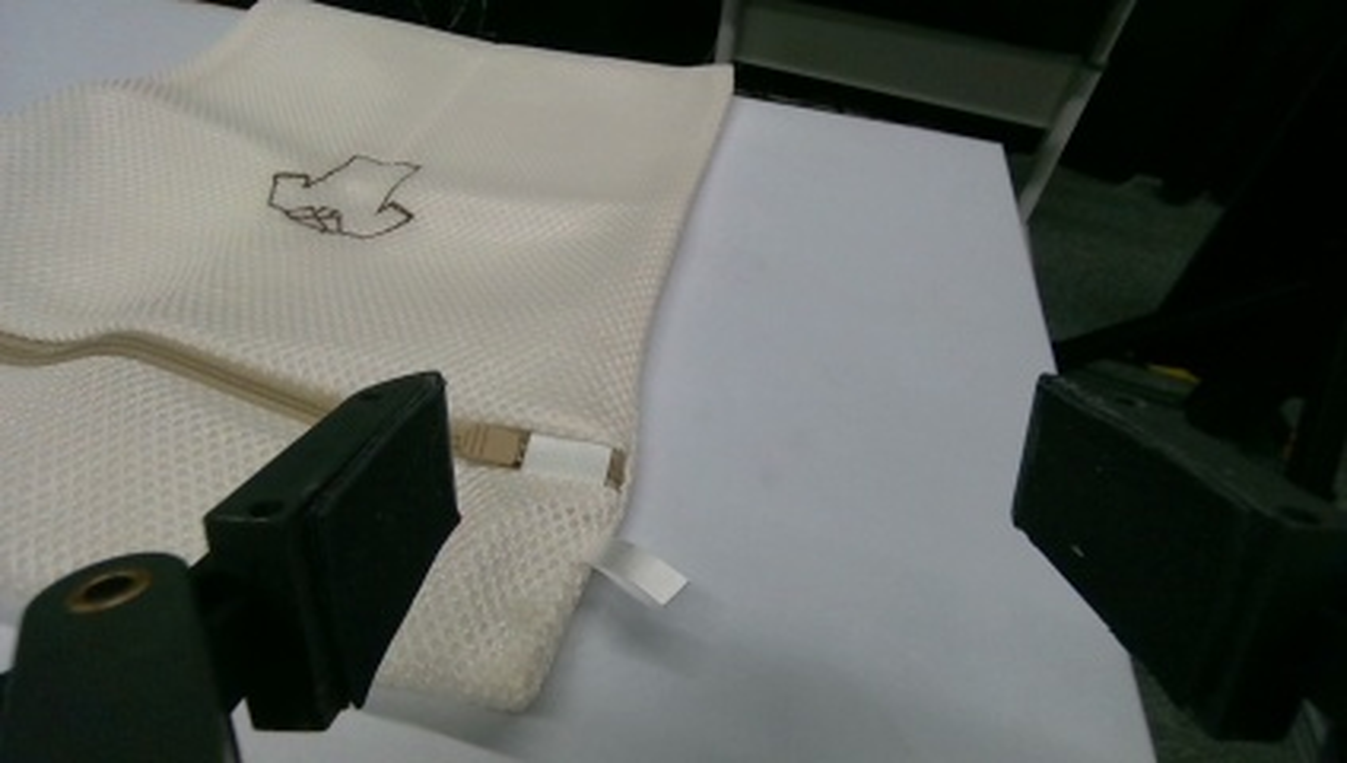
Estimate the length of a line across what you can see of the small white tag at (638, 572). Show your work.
Actual size ≈ 2.2 cm
Edge pixels: (605, 554), (674, 593)
Size in pixels = sqrt((674 - 605)^2 + (593 - 554)^2) = 79 px
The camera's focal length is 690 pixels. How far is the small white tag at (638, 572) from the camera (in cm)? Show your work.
Depth = focal length * actual size / size in pixels = 690 * 2.2 / 79 = 19.2 cm
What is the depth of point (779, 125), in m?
0.374
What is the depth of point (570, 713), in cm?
16.1
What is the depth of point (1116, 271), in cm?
127.2
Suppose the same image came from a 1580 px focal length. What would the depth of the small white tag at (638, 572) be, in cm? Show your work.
Depth = focal length * actual size / size in pixels = 1580 * 2.2 / 79 = 44.0 cm
